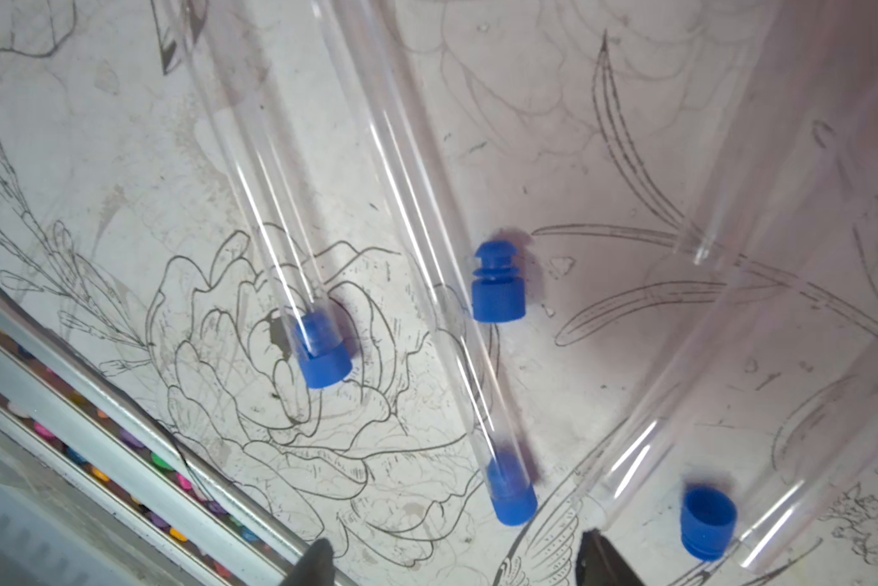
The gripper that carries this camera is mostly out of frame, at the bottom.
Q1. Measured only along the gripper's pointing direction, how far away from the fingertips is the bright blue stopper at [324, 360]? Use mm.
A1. 53 mm

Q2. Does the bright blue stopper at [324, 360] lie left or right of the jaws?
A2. left

